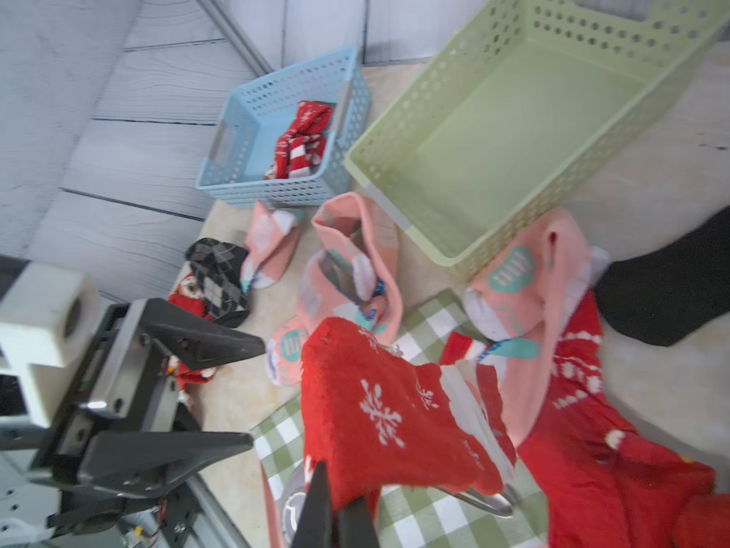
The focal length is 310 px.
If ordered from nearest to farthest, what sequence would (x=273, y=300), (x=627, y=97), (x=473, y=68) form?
(x=627, y=97)
(x=473, y=68)
(x=273, y=300)

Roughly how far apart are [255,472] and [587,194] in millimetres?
505

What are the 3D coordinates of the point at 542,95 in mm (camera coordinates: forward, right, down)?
(399, 207, -196)

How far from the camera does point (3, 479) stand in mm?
292

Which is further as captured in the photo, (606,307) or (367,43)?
(367,43)

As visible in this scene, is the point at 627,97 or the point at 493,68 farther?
the point at 493,68

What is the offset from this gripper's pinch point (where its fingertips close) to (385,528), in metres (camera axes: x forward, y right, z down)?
(0.216, 0.029, 0.190)

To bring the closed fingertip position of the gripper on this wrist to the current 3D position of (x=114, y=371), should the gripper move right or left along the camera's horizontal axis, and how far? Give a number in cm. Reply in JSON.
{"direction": "left", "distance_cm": 12.7}

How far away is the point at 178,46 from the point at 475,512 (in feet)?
2.67

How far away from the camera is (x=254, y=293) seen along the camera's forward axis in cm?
50.7

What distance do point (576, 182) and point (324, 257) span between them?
27.5 cm

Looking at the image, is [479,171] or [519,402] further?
[479,171]

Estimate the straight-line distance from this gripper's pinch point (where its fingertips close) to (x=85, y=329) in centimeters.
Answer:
12.5

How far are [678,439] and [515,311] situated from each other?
143 millimetres

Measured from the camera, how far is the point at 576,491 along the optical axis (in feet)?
0.75

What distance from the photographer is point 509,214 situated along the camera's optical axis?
289 millimetres

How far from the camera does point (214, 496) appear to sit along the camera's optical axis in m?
0.42

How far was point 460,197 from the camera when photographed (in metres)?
0.40

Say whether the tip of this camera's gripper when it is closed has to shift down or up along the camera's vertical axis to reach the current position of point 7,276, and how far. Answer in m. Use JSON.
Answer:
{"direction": "up", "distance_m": 0.055}

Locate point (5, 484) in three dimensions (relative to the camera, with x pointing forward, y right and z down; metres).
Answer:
(0.292, -0.401, 0.218)

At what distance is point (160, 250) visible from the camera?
25.39 inches

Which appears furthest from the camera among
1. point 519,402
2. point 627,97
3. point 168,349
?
point 627,97

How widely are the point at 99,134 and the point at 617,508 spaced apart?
80.6 centimetres

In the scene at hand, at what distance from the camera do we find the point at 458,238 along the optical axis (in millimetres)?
385

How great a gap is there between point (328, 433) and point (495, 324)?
10.47 inches

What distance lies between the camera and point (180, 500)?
0.42 meters

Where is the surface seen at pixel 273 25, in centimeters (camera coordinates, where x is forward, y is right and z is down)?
(60.6, -18.0, -44.8)
